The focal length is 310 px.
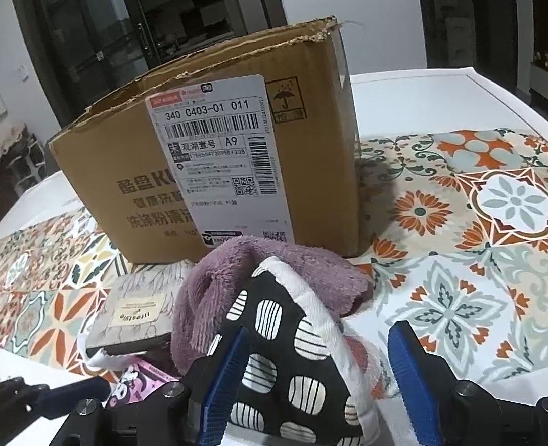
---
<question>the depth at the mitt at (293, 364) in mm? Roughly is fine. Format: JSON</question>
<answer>{"estimate_mm": 113}</answer>
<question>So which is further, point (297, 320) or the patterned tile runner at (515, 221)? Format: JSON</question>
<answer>{"estimate": "patterned tile runner at (515, 221)"}</answer>
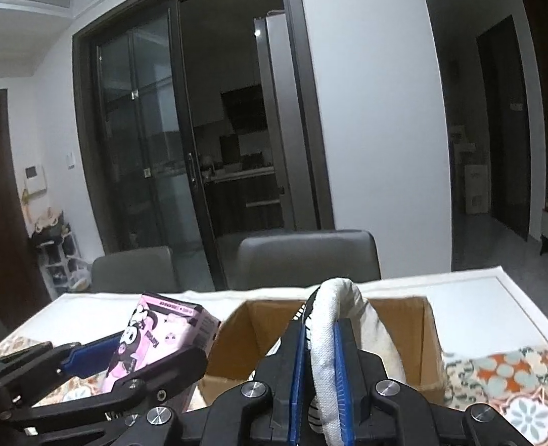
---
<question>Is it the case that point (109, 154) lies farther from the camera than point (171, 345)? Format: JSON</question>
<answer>{"estimate": true}</answer>
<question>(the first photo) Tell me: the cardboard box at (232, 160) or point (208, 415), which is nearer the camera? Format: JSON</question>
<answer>{"estimate": "point (208, 415)"}</answer>
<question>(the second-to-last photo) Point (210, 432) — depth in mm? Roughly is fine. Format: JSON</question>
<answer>{"estimate_mm": 70}</answer>
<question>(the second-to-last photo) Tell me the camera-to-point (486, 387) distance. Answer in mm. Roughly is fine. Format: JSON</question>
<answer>{"estimate_mm": 119}</answer>
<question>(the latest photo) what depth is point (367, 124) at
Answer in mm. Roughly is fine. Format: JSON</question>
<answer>{"estimate_mm": 1326}</answer>
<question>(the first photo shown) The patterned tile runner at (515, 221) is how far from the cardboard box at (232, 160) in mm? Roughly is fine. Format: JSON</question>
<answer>{"estimate_mm": 216}</answer>
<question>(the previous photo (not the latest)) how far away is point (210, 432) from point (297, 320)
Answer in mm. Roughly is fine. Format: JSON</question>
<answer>{"estimate_mm": 58}</answer>
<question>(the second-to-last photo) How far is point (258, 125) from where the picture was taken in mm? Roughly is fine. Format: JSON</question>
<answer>{"estimate_mm": 160}</answer>
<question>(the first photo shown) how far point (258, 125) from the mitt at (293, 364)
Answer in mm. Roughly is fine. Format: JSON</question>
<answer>{"estimate_mm": 117}</answer>
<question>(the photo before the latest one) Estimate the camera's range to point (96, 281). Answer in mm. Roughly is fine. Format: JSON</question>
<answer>{"estimate_mm": 301}</answer>
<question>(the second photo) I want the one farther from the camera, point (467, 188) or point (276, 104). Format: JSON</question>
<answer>{"estimate": "point (467, 188)"}</answer>
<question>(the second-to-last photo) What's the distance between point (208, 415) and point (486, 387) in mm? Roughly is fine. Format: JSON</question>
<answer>{"estimate_mm": 142}</answer>
